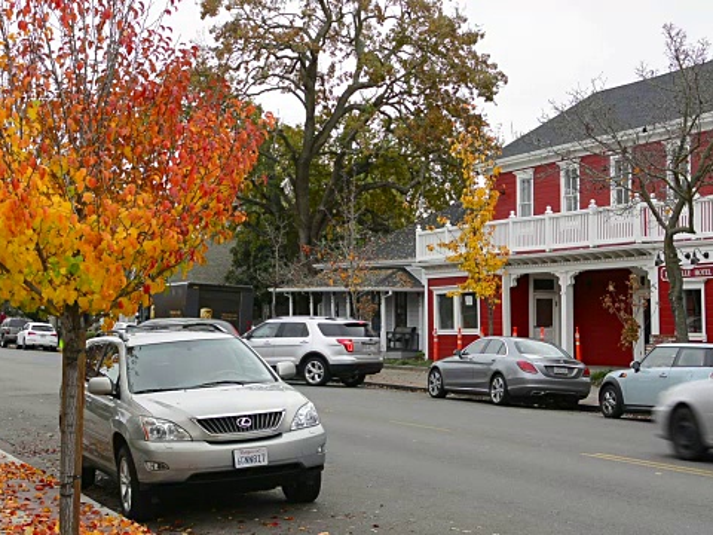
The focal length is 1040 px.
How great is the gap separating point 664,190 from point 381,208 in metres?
28.6

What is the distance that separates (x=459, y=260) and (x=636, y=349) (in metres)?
6.17

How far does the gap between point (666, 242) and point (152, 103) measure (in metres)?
16.0

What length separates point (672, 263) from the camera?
21803 mm

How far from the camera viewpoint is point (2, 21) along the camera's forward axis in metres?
7.81

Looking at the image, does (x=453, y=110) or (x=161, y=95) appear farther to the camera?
(x=453, y=110)

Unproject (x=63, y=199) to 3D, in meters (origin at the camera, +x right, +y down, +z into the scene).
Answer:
(-1.95, -0.45, 6.86)

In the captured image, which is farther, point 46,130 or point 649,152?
point 649,152

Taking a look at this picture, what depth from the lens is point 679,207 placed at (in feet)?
69.7

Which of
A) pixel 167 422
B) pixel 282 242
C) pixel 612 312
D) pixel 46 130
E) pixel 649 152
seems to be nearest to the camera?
pixel 46 130

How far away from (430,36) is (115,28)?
36511mm

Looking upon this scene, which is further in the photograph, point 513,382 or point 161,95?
point 513,382

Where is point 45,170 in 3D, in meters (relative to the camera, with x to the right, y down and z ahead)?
(-1.99, -0.62, 6.62)

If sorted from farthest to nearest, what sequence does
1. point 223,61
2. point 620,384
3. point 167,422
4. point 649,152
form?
point 223,61 → point 649,152 → point 620,384 → point 167,422

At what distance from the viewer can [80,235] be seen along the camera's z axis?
6584 millimetres

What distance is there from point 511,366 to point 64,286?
1589cm

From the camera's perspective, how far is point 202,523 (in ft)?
30.9

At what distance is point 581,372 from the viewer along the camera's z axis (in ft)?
70.9

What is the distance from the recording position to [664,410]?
45.3ft

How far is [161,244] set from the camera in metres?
6.90

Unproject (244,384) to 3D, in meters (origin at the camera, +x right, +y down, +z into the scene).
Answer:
(-1.10, 1.14, 10.22)

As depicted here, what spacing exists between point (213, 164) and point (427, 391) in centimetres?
1921

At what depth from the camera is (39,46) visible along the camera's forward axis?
783 centimetres
